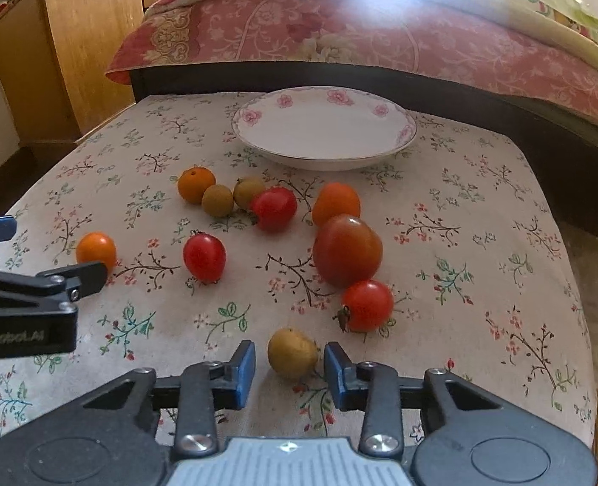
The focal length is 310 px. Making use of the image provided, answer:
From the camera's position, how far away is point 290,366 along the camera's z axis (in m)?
0.15

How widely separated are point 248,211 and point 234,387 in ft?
0.54

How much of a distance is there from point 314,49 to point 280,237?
298mm

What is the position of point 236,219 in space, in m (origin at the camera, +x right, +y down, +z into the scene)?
(-0.048, -0.018, 0.242)

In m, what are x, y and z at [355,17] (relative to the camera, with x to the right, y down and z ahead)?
(0.076, -0.300, 0.337)

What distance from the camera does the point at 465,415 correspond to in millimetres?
59

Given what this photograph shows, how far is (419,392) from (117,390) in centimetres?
9.0

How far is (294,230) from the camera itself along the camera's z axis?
233 millimetres

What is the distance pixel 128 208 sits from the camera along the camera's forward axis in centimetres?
25.7

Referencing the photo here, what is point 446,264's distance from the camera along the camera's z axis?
0.21m

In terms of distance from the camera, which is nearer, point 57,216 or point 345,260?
point 345,260

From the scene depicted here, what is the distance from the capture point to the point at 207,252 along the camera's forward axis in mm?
190

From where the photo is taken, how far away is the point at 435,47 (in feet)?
1.06

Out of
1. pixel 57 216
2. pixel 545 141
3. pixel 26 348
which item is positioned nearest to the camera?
pixel 26 348

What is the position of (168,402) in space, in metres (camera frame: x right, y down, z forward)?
(-0.039, 0.047, 0.080)

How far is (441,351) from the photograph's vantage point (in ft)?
0.53

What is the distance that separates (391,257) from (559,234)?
0.19 meters

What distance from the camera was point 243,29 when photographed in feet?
1.26

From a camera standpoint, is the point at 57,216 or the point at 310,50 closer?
the point at 57,216

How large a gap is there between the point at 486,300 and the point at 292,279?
133mm

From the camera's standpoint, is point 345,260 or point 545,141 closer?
point 345,260

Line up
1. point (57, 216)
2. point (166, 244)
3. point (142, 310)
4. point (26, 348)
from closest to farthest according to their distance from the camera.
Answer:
point (26, 348) → point (142, 310) → point (166, 244) → point (57, 216)

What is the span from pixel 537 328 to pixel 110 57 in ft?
3.48
